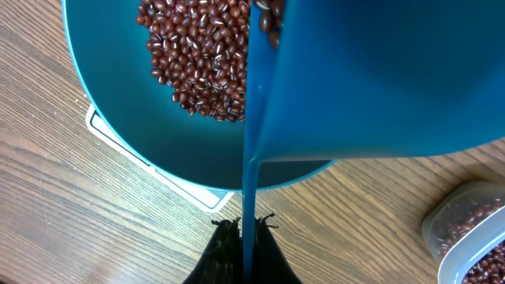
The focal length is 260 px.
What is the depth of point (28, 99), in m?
0.250
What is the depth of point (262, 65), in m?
0.160
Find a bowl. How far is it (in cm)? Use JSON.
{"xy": [142, 135], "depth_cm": 15.4}
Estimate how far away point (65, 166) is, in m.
0.269
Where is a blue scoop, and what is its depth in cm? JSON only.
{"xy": [379, 79], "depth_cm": 14.9}
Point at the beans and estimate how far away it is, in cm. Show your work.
Location: (197, 54)
Edge pixels: (151, 61), (246, 61)
Span in pixels = 246 − 151 = 95 px
True span ≈ 6.7 cm
Depth = focal length × true span / span in pixels = 260 × 6.7 / 95 = 18.3 cm
